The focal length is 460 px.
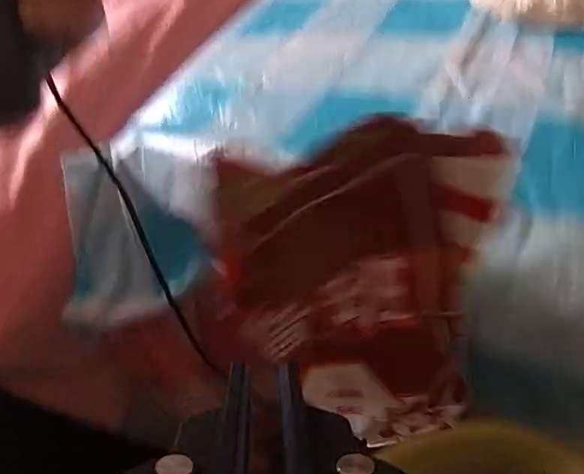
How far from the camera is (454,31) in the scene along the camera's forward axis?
9.31 inches

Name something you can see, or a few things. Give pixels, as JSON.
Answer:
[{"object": "red wrapper", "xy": [340, 243]}]

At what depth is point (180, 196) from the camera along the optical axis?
241mm

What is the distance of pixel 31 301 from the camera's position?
275mm

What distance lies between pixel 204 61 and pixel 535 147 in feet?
0.80

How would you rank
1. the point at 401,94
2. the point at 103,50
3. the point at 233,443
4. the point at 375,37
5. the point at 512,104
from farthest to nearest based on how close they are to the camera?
the point at 103,50, the point at 375,37, the point at 401,94, the point at 512,104, the point at 233,443

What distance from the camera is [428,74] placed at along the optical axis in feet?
0.72

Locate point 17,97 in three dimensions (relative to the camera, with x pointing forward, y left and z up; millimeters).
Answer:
(103, 72, 38)

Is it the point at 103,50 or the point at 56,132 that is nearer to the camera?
the point at 56,132

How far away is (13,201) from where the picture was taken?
278 millimetres

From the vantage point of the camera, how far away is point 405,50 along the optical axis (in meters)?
0.24

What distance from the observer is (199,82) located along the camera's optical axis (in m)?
0.30

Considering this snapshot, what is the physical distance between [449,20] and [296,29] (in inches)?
4.21

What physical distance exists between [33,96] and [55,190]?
202 mm

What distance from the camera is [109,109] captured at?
0.31m

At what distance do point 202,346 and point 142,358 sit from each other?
0.05 m

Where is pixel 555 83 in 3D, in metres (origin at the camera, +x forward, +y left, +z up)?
(0.184, -0.124, 0.074)

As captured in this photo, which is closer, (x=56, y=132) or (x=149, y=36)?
(x=56, y=132)
